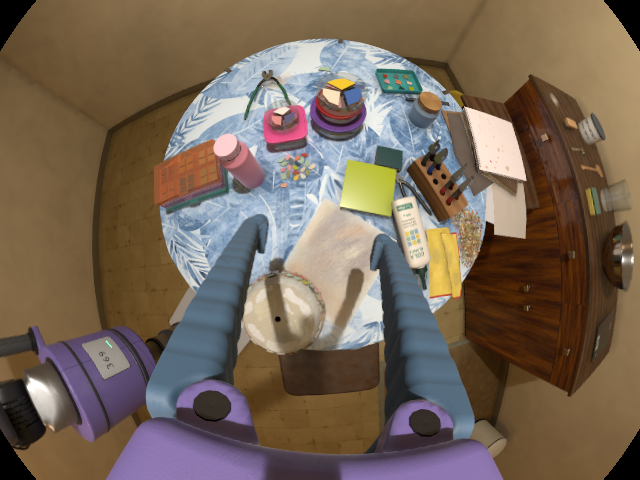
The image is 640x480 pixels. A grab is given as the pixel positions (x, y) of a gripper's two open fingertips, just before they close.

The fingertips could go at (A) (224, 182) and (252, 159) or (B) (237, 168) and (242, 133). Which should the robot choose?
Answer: B

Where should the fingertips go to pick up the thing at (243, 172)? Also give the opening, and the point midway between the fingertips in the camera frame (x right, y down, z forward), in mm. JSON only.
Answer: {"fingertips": [[218, 164], [245, 141]], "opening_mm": 75, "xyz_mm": [-188, -186, 428]}

